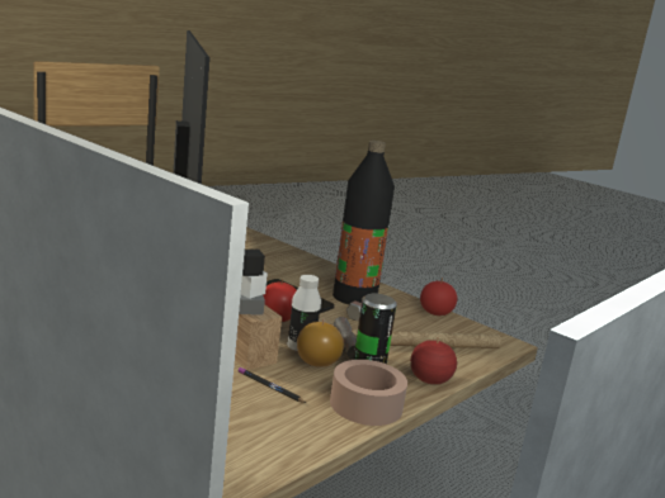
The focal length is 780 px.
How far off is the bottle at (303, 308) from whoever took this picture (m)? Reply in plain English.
Its depth is about 1.26 m.
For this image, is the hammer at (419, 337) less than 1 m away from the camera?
no
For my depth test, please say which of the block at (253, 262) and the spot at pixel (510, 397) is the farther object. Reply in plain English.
It's the spot at pixel (510, 397).
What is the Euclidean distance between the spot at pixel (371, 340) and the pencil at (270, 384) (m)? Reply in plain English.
About 0.17 m apart.
